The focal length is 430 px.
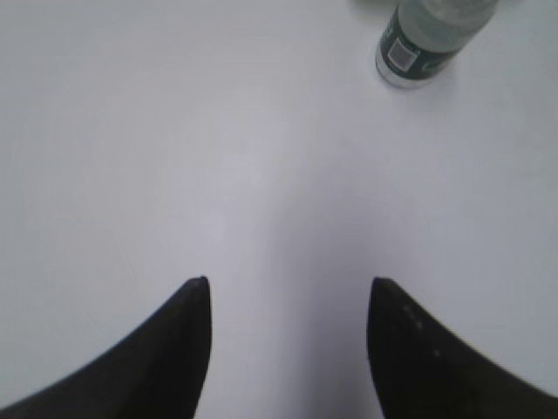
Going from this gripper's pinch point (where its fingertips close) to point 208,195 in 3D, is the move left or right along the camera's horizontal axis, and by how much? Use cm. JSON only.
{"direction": "left", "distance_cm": 6.2}

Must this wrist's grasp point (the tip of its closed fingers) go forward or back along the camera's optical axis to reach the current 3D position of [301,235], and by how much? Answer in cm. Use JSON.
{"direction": "forward", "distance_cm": 23.7}

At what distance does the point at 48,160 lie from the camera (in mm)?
367

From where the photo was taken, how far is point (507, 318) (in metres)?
0.348

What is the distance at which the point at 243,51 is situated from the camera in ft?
1.236

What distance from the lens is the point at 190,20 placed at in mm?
380

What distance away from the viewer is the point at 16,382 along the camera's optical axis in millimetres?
344

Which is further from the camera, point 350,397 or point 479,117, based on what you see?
point 479,117

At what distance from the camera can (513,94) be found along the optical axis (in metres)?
0.370

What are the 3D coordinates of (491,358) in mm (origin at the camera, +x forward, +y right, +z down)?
(344, 169, 130)

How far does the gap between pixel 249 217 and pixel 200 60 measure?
144 millimetres

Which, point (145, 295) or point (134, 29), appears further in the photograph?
point (134, 29)

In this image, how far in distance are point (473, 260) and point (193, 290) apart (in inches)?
12.08

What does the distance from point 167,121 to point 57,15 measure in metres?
0.139

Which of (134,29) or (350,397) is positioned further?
(134,29)

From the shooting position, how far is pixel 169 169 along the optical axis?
365 millimetres

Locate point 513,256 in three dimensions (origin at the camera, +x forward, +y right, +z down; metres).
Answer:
(0.354, 0.191, 0.050)

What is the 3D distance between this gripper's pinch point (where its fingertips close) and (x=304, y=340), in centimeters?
24.2

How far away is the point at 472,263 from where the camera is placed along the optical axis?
35.3 centimetres

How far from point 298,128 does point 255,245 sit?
0.106m

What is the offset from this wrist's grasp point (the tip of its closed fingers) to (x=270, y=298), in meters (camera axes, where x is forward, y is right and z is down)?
(0.231, -0.010, 0.049)

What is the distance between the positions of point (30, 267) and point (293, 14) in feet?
1.012

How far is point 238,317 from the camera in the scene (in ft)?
1.147

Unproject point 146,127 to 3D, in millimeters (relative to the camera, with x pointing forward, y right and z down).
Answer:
(369, -114, -58)

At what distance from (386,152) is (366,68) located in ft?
0.248
